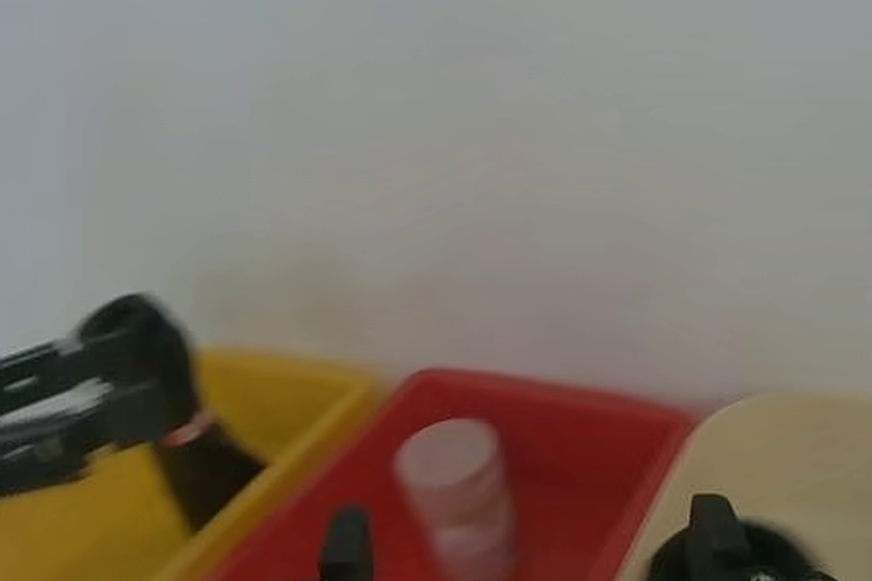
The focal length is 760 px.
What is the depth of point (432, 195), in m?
0.399
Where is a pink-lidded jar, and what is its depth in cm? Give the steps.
Location: (451, 468)
Opposite edges: (421, 523), (506, 487)
Apparent size = sqrt((506 - 421)^2 + (523 - 487)^2) = 92 px
True size: about 4.5 cm
Distance from the camera = focal length * true size / apparent size = 760 * 4.5 / 92 = 37.2 cm
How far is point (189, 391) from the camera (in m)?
0.413
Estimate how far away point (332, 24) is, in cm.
36.6
